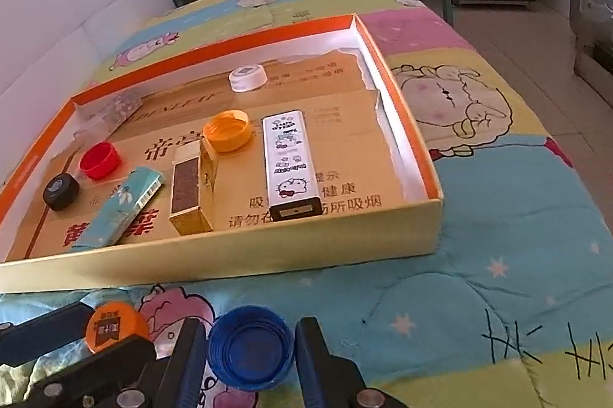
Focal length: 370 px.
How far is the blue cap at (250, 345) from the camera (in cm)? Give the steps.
Real size ≈ 3.1 cm
Opposite edges: (249, 392), (252, 305)
Size in pixels = √((252 − 249)² + (392 − 305)²) = 87 px
Distance from the camera = focal length × real size / size in pixels = 370 × 3.1 / 87 = 13.2 cm
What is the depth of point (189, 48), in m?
0.419
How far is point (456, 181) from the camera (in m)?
0.166
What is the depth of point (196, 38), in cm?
44.6
